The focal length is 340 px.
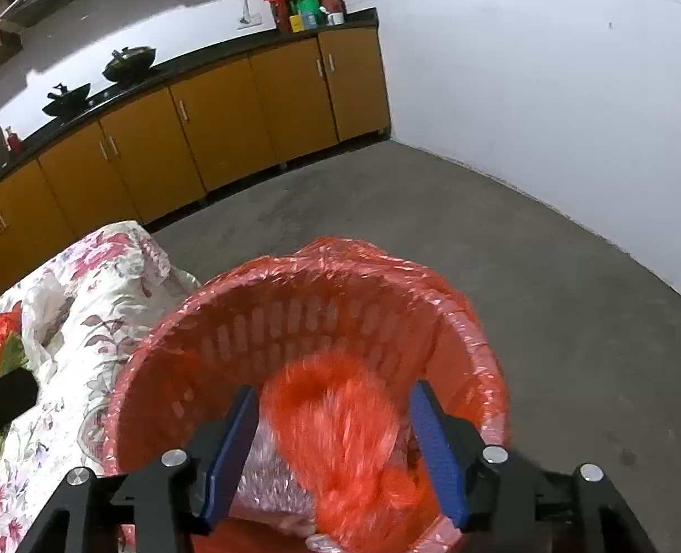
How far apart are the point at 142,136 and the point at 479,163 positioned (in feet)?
5.323

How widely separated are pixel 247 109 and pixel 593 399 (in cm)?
182.6

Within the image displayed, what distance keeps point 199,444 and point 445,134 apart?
71.43 inches

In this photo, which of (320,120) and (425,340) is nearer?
(425,340)

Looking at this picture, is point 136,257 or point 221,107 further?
point 221,107

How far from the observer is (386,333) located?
1.004ft

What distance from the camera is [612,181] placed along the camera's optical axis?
2.891 ft

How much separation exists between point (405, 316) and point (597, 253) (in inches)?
43.48

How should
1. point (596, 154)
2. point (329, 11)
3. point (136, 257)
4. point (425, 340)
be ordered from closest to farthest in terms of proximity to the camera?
point (425, 340) < point (136, 257) < point (596, 154) < point (329, 11)

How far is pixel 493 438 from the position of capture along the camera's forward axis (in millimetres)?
157

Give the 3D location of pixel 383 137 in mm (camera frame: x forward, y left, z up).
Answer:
(2057, -277, 892)

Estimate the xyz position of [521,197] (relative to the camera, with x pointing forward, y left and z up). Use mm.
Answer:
(1303, -773, 349)

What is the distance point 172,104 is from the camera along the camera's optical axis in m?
1.366

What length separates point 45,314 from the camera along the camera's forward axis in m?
0.288

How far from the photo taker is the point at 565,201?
44.30 inches

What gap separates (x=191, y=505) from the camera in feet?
0.195

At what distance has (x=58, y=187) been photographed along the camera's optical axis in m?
1.243
